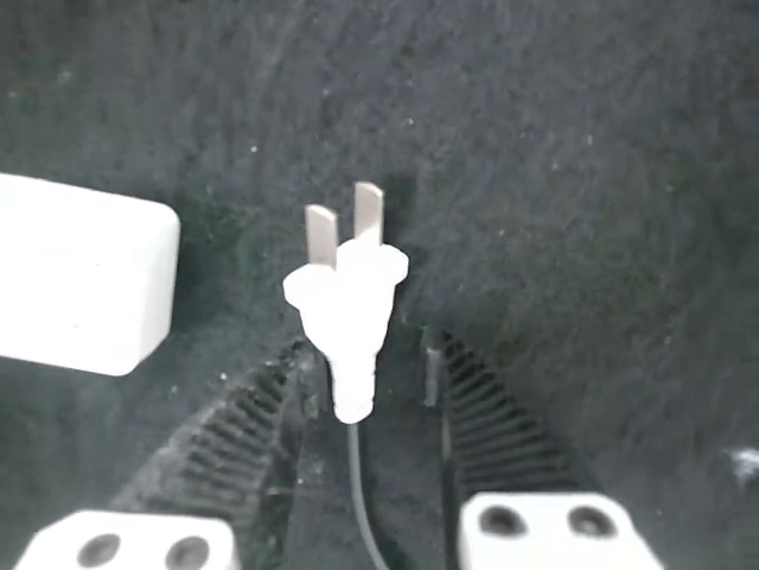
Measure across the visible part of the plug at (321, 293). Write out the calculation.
Physical size: about 2.2 cm
Edges: (284, 284), (391, 312)
Size in pixels = sqrt((391 - 284)^2 + (312 - 284)^2) = 111 px
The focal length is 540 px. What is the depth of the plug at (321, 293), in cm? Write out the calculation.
Depth = focal length * physical size / size in pixels = 540 * 2.2 / 111 = 10.7 cm
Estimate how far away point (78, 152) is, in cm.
10.6
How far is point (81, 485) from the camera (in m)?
0.132
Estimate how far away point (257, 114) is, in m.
0.104
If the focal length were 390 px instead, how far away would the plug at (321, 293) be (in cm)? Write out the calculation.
Depth = focal length * physical size / size in pixels = 390 * 2.2 / 111 = 7.7 cm
